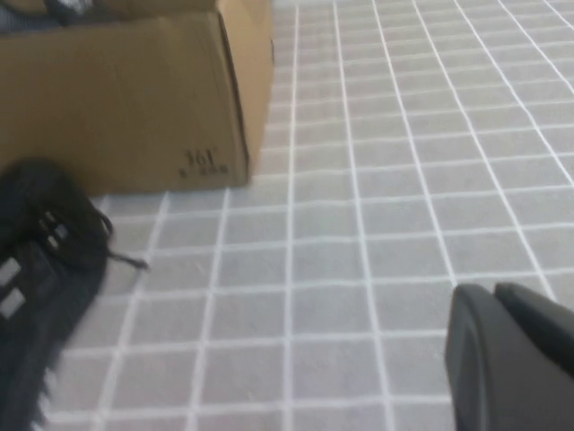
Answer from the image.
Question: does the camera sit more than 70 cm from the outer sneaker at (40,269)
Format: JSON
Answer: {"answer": false}

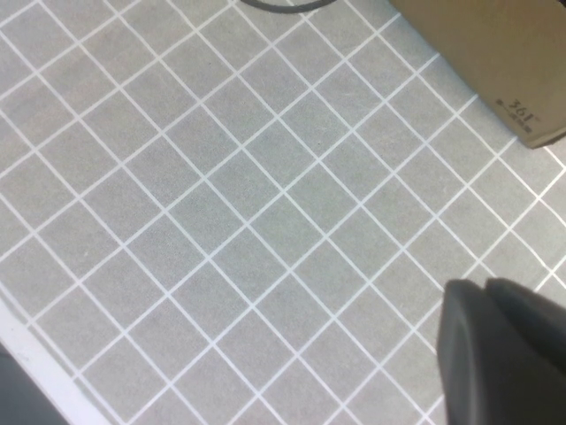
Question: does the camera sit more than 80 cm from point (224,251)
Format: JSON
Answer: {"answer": false}

